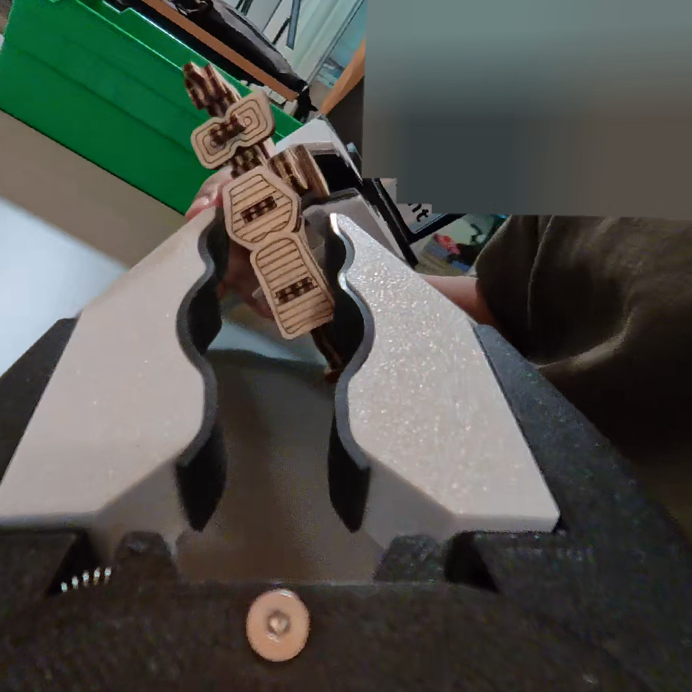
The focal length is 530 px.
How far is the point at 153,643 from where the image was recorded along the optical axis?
0.05 m

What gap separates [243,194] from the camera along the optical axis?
12.4 cm

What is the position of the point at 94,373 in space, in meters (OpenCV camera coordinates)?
(-0.040, 0.004, 0.080)

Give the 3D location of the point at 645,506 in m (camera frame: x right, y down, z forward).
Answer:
(0.036, 0.018, 0.073)

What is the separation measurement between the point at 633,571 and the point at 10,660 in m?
0.06

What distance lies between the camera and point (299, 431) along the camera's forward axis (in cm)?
29.1

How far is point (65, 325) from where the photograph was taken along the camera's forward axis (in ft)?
0.29

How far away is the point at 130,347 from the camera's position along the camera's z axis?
85 millimetres

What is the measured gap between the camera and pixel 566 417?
83 millimetres

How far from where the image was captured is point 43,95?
1.137ft

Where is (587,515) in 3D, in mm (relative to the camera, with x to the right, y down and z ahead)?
(28, 19, 72)

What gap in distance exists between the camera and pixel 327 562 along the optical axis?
0.760 ft

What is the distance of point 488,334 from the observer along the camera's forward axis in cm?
9.6
